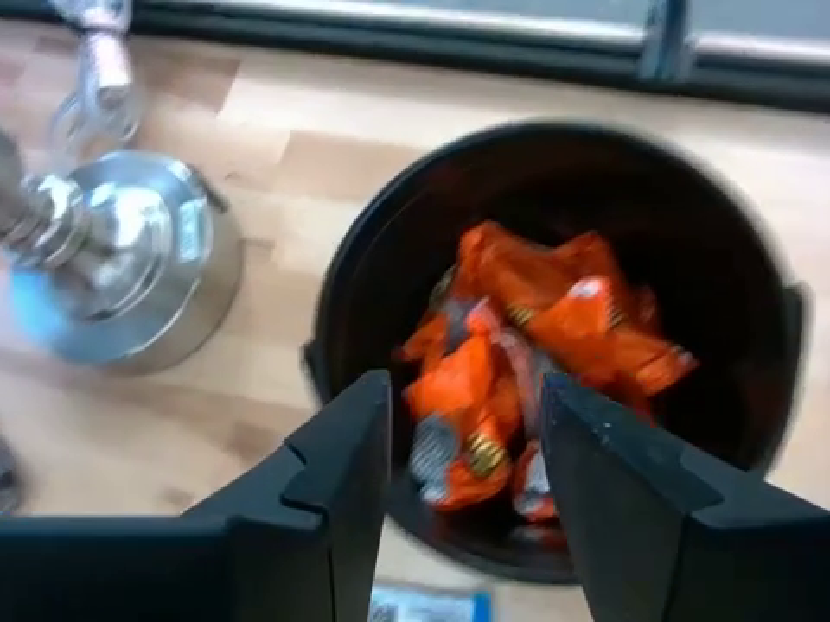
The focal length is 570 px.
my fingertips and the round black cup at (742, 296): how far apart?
About 120 mm.

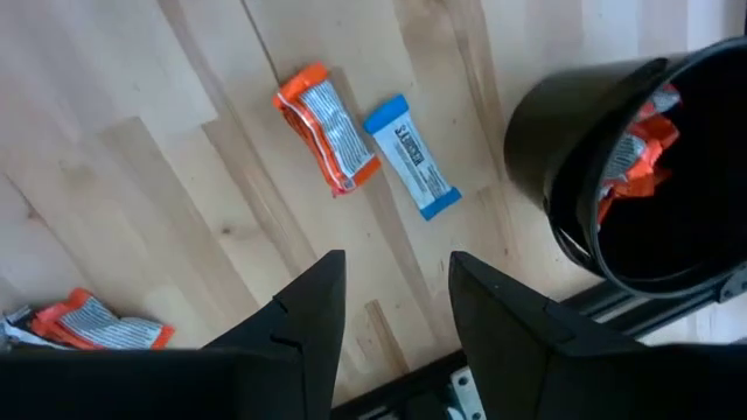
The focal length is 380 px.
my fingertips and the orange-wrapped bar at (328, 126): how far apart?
About 160 mm.

